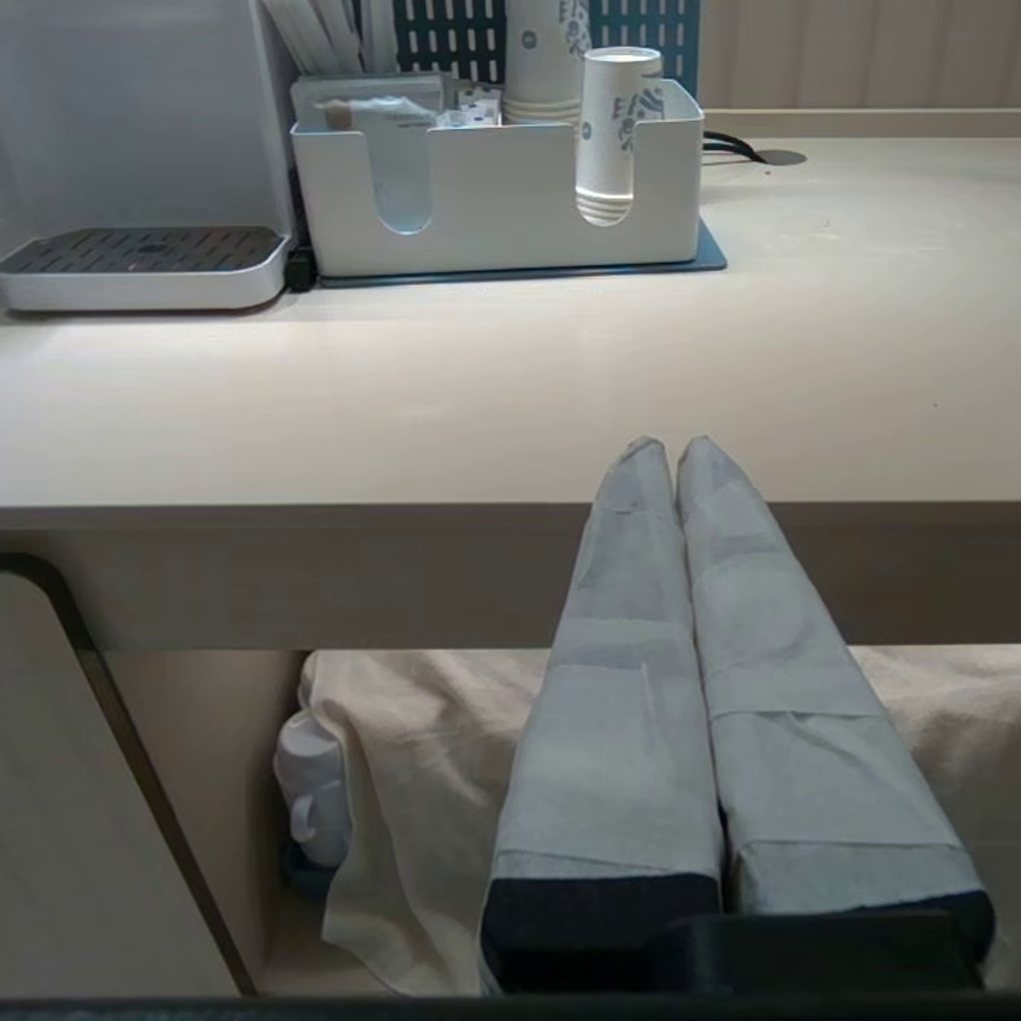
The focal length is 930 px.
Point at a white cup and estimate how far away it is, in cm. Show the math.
Location: (545, 90)
Opposite edges: (505, 53), (584, 53)
Span in pixels = 584 - 505 = 79 px
Physical span: about 5.8 cm
Depth = focal length * physical span / span in pixels = 930 * 5.8 / 79 = 68.3 cm
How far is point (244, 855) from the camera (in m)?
0.708
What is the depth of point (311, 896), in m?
0.783
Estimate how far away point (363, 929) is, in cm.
75.7
